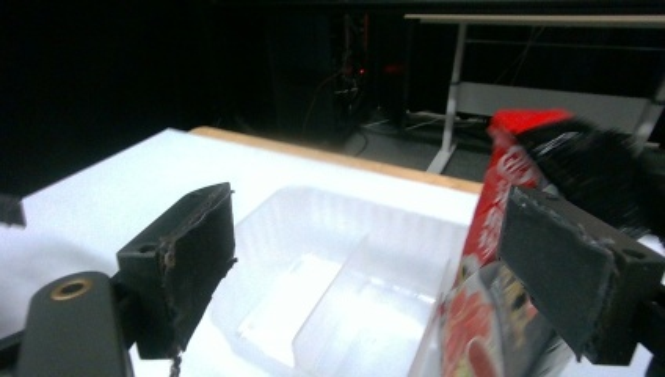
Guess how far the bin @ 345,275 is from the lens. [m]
0.292 metres
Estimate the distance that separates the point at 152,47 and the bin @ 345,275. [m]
1.362 metres
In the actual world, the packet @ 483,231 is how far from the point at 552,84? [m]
1.791 metres
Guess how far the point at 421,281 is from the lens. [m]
0.325 metres
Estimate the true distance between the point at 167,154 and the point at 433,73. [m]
1.929 metres
